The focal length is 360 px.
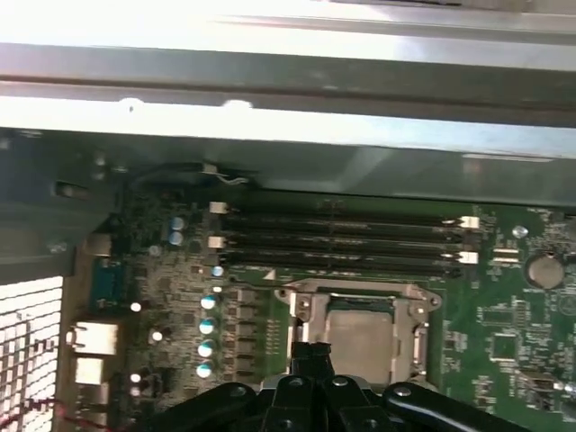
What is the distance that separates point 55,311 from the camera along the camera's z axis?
18.2cm

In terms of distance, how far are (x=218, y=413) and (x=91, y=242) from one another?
143 mm

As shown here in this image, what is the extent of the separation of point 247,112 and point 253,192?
14.2cm

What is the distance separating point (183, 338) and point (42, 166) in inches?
5.30

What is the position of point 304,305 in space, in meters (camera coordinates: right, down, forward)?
(0.011, 0.052, 0.216)

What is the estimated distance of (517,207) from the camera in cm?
22.1

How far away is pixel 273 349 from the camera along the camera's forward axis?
220 millimetres

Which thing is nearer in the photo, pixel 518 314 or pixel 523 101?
pixel 523 101

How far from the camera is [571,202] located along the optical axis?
0.683ft

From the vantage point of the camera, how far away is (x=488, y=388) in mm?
218

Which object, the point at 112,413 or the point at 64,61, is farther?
the point at 112,413

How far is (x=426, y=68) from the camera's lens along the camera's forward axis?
74mm

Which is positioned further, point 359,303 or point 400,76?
point 359,303

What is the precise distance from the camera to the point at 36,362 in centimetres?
17.0

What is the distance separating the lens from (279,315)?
0.725 ft

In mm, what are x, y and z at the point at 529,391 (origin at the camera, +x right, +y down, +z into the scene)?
(150, 106, 218)

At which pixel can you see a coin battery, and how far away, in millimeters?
[545,267], 215 millimeters

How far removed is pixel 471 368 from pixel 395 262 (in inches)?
3.18
